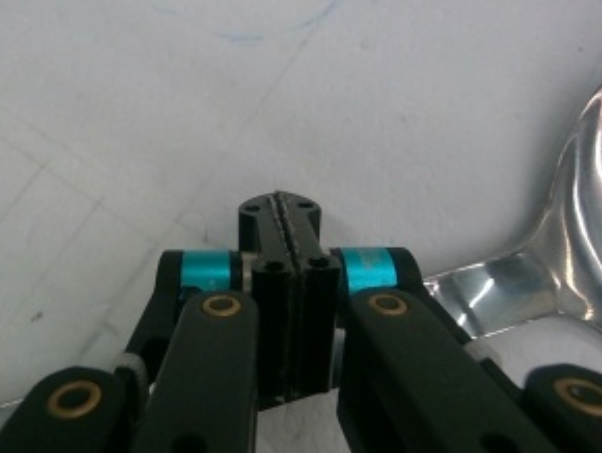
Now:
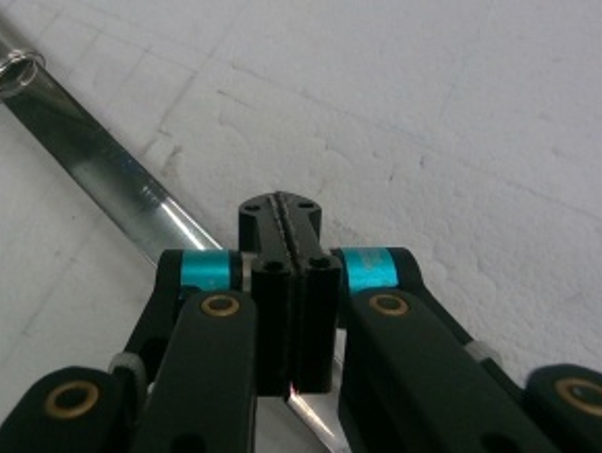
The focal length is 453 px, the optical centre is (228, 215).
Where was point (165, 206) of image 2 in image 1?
hidden
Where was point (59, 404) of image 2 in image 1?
on the gripper
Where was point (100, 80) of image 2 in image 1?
[37, 238]
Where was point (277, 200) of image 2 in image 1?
on the gripper
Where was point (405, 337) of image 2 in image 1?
on the gripper
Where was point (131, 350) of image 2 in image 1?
on the gripper
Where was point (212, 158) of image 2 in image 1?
hidden
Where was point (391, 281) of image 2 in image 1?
on the gripper
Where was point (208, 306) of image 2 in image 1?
on the gripper
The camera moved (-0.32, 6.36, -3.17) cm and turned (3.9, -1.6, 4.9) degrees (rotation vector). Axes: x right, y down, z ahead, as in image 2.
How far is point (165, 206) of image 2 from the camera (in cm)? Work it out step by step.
Same point in image 1: hidden, so can't triangulate
Depth by eye: about 13.1 cm
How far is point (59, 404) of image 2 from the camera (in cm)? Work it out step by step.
Same point in image 1: it moves with the camera, so can't triangulate
Depth by eye: about 5.4 cm
